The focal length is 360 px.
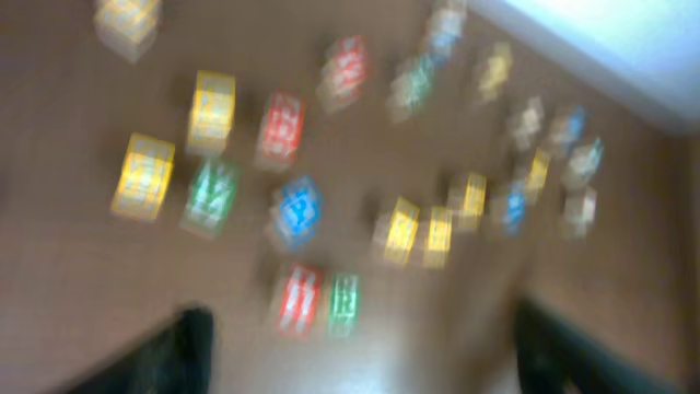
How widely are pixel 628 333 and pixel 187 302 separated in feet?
2.342

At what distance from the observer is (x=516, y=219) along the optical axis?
0.454m

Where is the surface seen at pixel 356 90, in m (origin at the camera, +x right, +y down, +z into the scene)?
(0.006, -0.119, 0.394)

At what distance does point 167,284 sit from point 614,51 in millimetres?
770

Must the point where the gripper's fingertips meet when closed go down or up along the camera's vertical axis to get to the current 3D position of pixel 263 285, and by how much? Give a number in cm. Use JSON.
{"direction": "down", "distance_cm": 4.5}

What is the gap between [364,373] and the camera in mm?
360

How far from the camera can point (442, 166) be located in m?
0.444

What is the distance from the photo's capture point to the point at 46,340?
24.4 cm

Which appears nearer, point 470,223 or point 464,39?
point 470,223

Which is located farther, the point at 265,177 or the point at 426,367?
the point at 426,367

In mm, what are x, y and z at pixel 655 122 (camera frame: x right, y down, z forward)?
(669, -166, 771)

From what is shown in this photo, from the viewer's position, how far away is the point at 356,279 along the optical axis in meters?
0.367

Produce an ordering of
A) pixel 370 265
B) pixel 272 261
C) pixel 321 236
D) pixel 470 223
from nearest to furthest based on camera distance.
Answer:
pixel 272 261, pixel 321 236, pixel 370 265, pixel 470 223

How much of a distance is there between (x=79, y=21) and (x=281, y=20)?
0.171 metres

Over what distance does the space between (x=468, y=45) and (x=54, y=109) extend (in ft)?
1.559

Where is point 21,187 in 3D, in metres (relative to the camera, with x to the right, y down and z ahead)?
(-0.231, -0.007, 0.246)

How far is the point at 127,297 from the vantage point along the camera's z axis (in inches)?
10.61

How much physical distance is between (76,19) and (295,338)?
320 millimetres

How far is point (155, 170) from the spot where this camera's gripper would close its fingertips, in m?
0.225

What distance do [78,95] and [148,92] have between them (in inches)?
1.88

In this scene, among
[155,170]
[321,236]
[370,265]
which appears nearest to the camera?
[155,170]

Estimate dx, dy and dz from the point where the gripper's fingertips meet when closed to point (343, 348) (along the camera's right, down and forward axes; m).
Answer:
(-0.006, 0.116, 0.256)

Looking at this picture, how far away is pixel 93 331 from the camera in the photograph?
25.7cm

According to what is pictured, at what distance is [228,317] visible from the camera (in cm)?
30.3

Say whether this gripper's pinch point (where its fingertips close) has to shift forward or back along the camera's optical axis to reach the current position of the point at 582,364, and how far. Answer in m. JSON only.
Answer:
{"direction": "back", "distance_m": 0.029}

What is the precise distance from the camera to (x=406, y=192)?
1.348 feet
